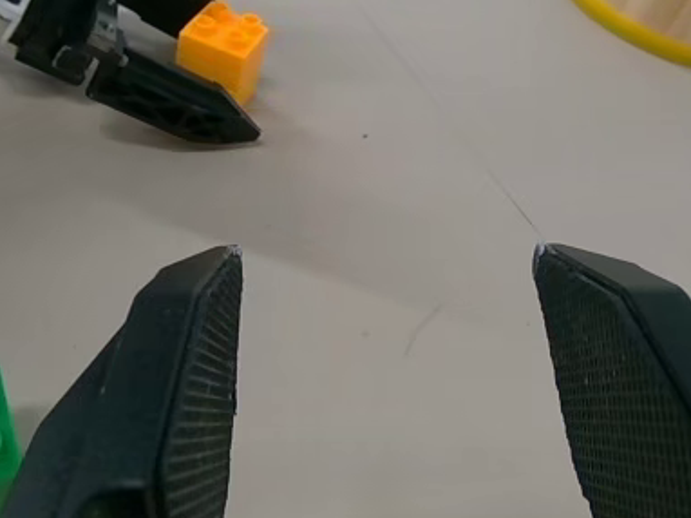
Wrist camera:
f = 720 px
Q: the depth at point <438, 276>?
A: around 285 mm
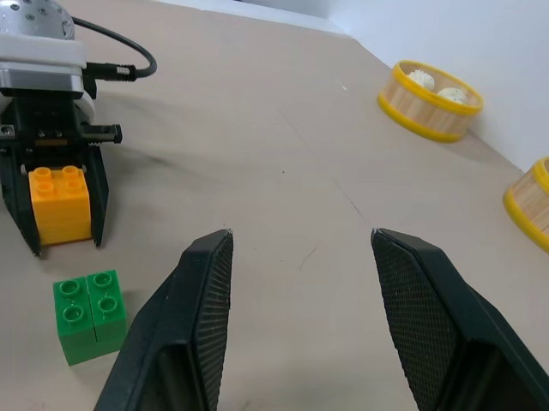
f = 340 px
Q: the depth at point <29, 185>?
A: around 223 mm
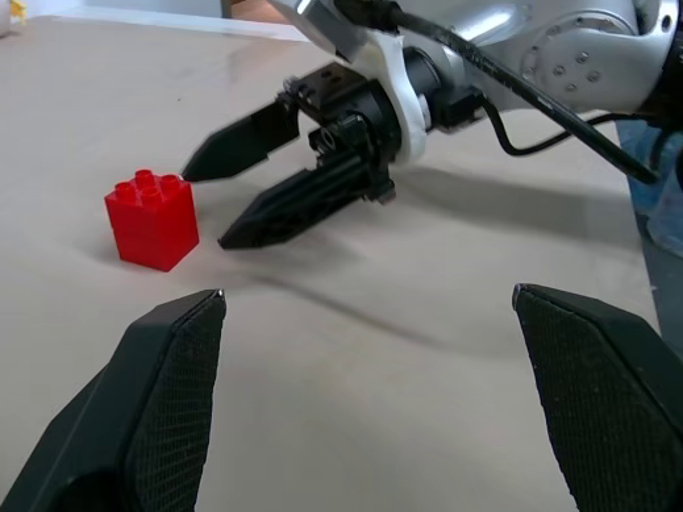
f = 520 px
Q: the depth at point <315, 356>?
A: around 218 mm
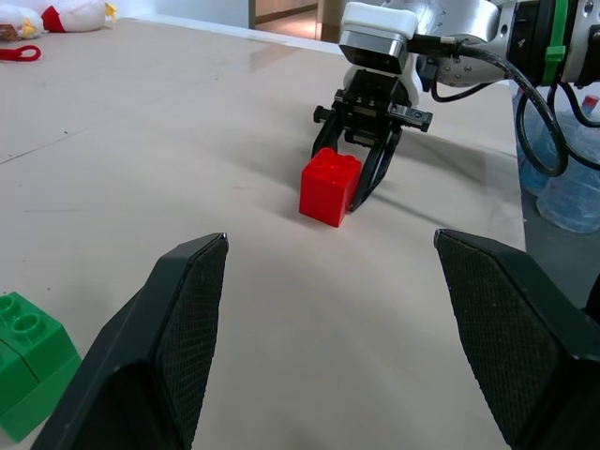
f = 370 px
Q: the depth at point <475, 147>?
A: around 386 mm
